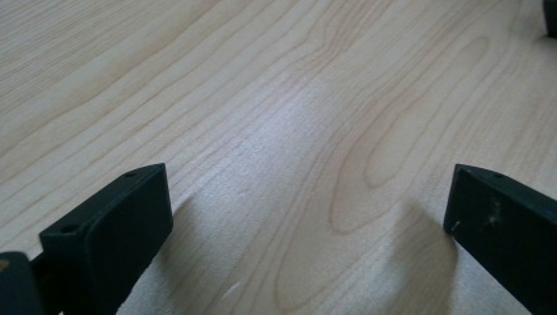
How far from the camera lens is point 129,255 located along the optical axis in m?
0.066

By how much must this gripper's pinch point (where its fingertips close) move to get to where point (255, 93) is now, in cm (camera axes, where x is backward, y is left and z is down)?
(-0.8, 2.0, -3.5)

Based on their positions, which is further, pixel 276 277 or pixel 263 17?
pixel 263 17

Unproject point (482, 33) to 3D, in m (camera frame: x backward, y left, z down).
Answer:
(-0.141, -0.101, -0.062)

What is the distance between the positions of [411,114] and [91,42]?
14.9cm

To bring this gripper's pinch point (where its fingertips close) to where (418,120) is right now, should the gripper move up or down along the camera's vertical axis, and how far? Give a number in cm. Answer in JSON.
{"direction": "up", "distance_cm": 2.3}

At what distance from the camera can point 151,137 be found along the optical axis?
0.367 feet

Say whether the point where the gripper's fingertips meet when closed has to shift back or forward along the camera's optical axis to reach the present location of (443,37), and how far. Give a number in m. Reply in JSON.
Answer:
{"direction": "forward", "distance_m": 0.025}

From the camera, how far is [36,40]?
0.442 feet

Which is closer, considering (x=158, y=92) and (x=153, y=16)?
(x=158, y=92)

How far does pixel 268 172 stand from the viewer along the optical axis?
0.106 m

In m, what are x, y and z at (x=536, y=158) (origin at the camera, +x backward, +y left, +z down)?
(-0.110, -0.100, 0.000)

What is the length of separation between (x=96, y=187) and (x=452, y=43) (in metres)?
0.167

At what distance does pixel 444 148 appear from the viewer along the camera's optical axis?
11.1 cm

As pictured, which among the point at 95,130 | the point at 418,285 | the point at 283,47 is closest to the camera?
the point at 418,285

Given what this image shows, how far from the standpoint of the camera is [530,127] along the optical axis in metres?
0.115

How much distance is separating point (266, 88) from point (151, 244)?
77 mm

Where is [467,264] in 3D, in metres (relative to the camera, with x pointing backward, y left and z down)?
(-0.092, -0.061, 0.035)

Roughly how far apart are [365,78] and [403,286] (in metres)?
0.085

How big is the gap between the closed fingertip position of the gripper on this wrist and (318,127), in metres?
0.020

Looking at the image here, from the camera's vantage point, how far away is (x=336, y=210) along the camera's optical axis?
10.0cm

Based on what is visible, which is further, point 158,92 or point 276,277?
point 158,92

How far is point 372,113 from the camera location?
11.7 cm

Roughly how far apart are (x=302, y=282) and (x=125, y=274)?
0.166 feet

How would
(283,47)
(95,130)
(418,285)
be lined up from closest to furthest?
(418,285) < (95,130) < (283,47)

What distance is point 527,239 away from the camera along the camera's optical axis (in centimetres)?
6.2

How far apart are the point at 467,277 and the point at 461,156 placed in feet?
0.145
